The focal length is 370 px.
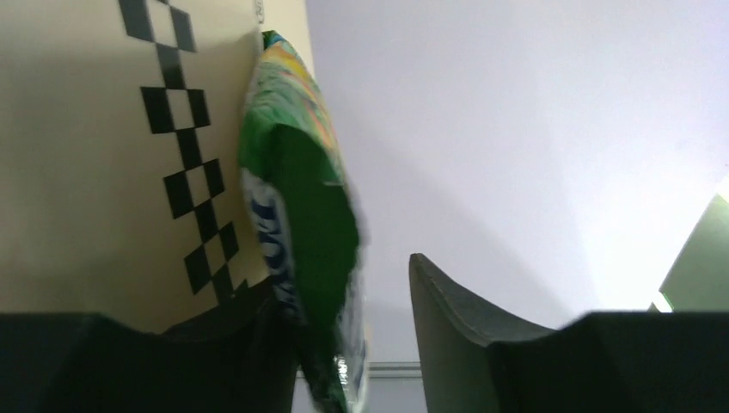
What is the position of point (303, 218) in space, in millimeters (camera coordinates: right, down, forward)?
(-15, 2, 87)

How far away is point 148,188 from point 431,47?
1.181 feet

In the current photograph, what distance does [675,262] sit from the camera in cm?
60.0

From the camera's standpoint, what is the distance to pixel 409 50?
1.287 feet

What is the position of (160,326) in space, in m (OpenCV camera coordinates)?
(-0.056, 0.031, 0.099)

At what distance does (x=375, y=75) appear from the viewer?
0.411 m

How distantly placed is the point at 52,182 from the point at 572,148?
20.13 inches

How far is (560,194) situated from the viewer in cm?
51.0

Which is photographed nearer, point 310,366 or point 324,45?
point 310,366

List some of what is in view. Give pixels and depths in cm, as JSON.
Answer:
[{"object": "green-yellow candy bag", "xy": [297, 198], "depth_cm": 8.6}]

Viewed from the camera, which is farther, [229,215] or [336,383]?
[229,215]

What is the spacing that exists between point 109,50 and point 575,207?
568 mm

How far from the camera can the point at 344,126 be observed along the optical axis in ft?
1.489

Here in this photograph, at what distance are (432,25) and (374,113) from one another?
0.374 feet

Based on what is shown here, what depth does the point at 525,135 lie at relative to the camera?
453 mm

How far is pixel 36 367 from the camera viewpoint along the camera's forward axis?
0.103 feet

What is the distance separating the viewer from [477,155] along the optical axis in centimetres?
47.4

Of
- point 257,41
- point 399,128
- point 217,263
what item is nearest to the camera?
point 217,263
